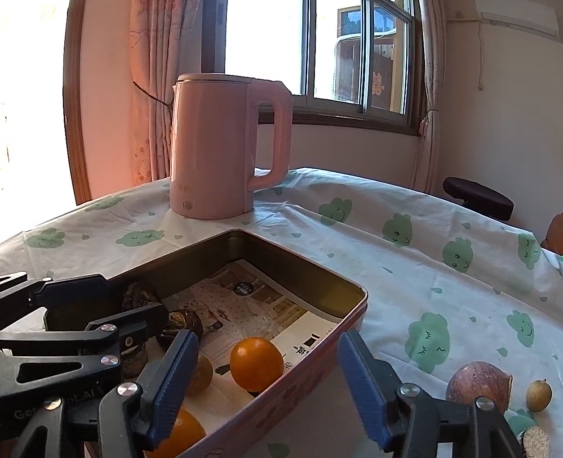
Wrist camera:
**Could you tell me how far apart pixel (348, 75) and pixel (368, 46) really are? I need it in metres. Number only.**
0.28

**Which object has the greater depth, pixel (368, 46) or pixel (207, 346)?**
pixel (368, 46)

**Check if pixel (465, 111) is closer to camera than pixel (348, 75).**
no

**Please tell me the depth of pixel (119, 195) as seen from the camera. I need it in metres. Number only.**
0.41

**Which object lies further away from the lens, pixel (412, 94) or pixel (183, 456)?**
pixel (412, 94)

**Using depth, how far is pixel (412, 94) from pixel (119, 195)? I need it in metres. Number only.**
2.28

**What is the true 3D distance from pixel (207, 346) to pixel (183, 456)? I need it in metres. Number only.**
0.11

